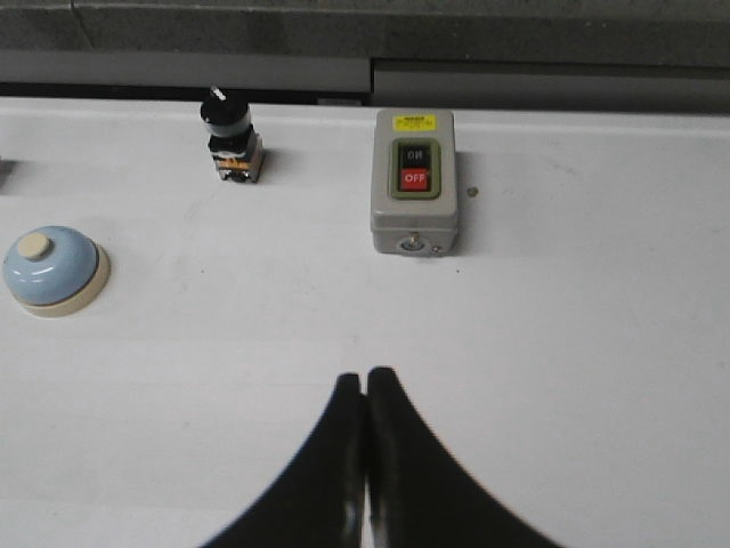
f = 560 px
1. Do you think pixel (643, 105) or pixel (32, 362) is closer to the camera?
Pixel (32, 362).
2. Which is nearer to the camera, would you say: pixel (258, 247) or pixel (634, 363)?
Pixel (634, 363).
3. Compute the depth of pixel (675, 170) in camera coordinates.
0.434 m.
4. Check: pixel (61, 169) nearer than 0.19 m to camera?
No.
